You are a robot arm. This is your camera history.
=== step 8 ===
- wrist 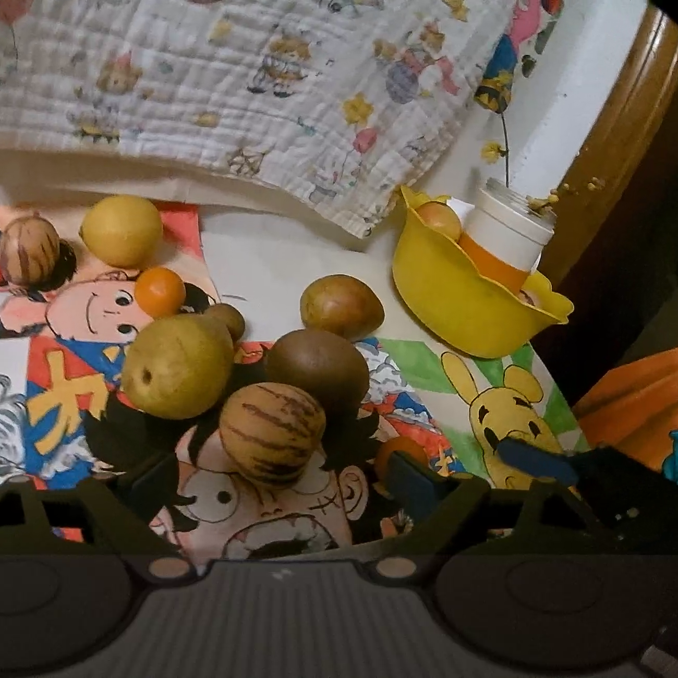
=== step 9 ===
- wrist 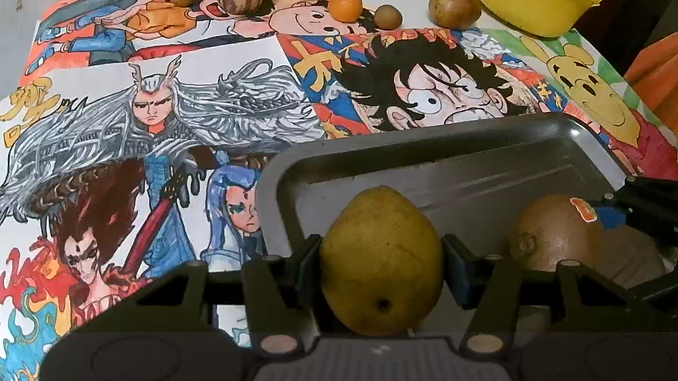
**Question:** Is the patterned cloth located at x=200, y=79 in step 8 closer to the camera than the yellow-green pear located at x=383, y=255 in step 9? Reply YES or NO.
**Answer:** NO.

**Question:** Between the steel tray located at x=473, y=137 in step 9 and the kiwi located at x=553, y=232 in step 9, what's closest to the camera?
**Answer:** The kiwi.

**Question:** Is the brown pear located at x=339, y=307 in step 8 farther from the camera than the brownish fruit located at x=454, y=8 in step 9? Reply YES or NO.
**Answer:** NO.

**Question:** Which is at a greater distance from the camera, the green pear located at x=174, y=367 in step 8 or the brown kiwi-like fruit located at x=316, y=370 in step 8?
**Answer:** The brown kiwi-like fruit.

